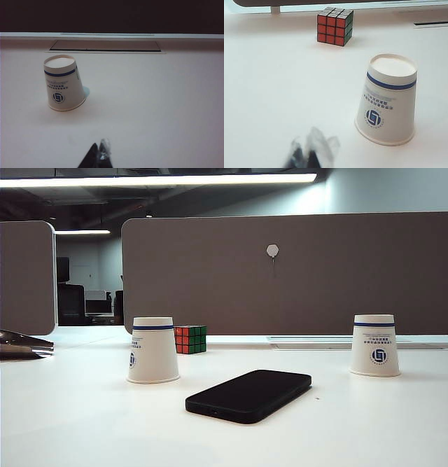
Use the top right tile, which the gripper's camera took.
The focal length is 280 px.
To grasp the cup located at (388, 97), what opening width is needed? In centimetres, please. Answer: 5.9 cm.
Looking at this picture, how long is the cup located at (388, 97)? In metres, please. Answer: 0.102 m.
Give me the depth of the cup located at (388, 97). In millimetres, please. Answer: 291 mm.
